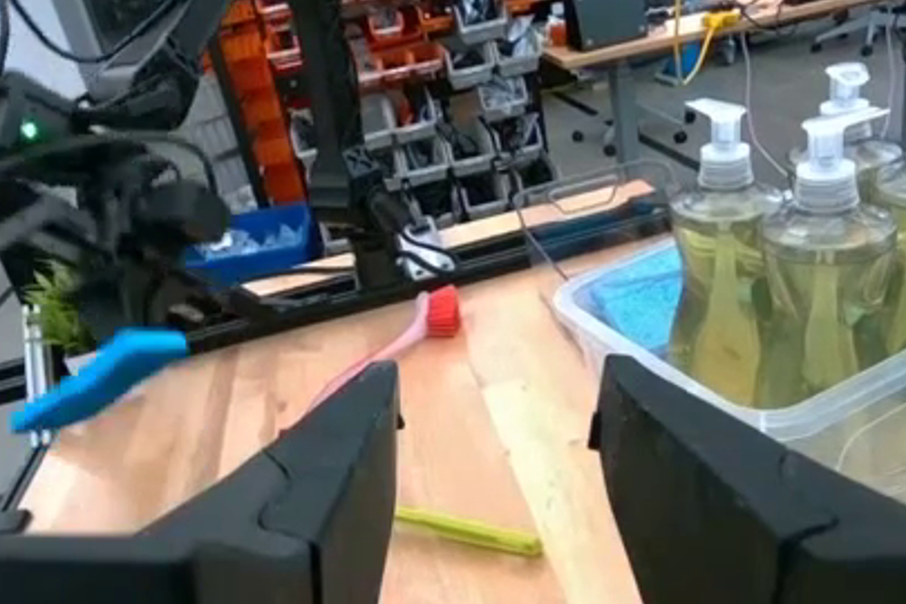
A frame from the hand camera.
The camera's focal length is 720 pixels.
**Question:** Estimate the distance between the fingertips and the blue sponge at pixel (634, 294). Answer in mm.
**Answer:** 399 millimetres

